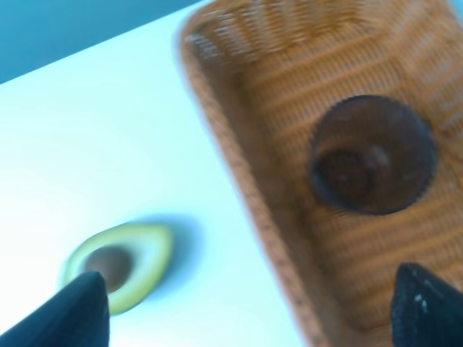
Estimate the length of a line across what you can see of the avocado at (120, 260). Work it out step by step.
True size ≈ 6.5 cm
Opposite edges: (86, 240), (157, 282)
Apparent size = sqrt((157 - 86)^2 + (282 - 240)^2) = 82 px
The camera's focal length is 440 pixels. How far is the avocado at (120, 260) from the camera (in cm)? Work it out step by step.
Depth = focal length * true size / apparent size = 440 * 6.5 / 82 = 34.9 cm
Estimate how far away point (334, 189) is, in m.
0.347
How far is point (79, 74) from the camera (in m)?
0.401
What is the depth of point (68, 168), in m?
0.385
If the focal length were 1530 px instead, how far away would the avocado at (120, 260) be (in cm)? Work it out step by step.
Depth = focal length * true size / apparent size = 1530 * 6.5 / 82 = 121.3 cm
